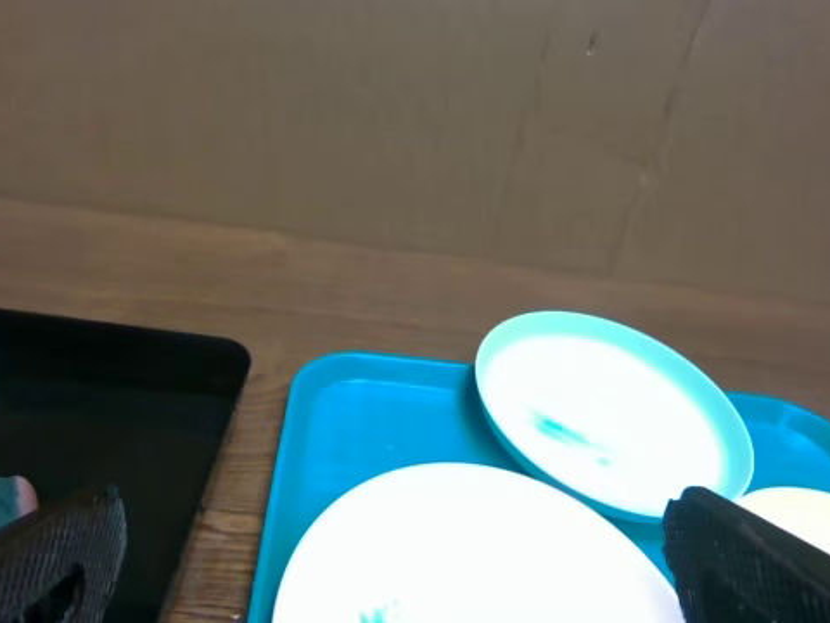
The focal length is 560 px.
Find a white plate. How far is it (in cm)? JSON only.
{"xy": [483, 554], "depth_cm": 28.8}
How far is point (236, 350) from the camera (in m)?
0.331
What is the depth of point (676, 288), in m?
0.650
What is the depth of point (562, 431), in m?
0.372
